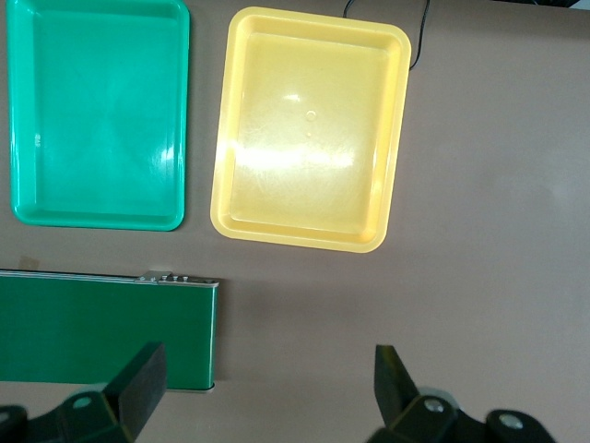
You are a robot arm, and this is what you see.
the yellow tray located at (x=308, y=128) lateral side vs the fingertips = right
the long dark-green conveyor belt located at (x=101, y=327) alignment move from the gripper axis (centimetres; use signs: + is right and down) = -26, 12
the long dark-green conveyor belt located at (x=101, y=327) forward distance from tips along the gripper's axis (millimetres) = 320
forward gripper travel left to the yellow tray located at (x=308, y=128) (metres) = 0.40
